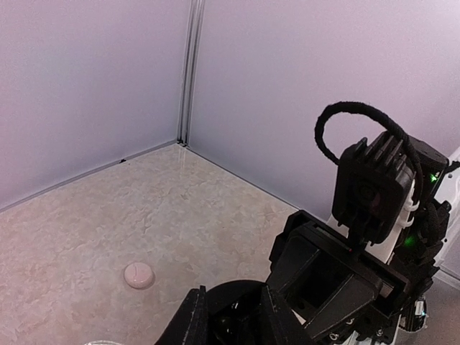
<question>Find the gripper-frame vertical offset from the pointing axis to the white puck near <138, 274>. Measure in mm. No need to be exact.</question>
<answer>232 millimeters down</answer>
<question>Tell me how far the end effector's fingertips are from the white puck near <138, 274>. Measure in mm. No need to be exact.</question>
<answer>345 millimeters</answer>
